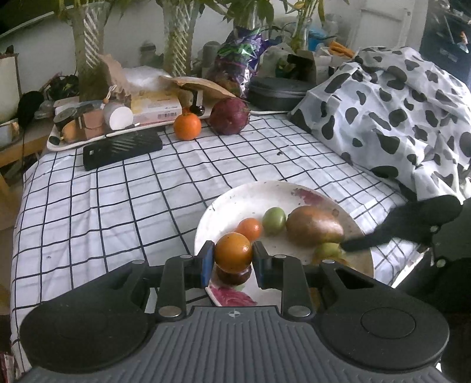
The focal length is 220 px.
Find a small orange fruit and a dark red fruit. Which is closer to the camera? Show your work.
Small orange fruit: at (249, 229), depth ~ 23.2 cm
Dark red fruit: at (230, 115), depth ~ 38.5 cm
Comparison: 23.2 < 38.5
Closer: small orange fruit
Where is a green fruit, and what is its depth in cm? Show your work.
Location: (274, 220)
Opposite edges: (272, 207), (275, 235)
Apparent size = sqrt((275 - 272)**2 + (235 - 207)**2) = 28 px
True size ~ 3.3 cm
Depth = focal length * true size / apparent size = 220 * 3.3 / 28 = 25.9 cm
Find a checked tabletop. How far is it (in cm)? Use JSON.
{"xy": [118, 200], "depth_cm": 26.8}
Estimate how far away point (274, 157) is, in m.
0.389
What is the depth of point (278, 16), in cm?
92.5
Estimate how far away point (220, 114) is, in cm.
38.8
